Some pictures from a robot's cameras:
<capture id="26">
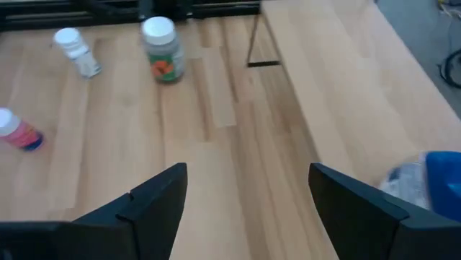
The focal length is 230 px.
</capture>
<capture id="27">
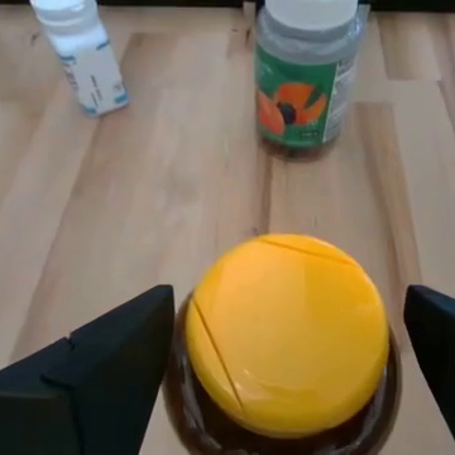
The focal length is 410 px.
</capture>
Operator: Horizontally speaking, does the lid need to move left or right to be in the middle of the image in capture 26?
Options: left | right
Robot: right
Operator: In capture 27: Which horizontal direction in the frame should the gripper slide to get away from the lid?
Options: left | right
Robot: left
